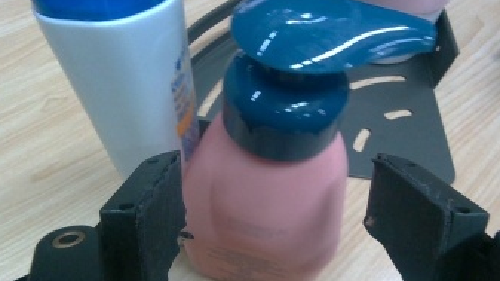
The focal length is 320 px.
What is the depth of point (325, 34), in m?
0.075
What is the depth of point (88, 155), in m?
0.225
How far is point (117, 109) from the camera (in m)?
0.095
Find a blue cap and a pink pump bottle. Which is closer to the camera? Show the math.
Blue cap: at (73, 3), depth ~ 7.0 cm
Pink pump bottle: at (266, 174), depth ~ 10.4 cm
Compare the depths: 7.0 < 10.4
Closer: blue cap
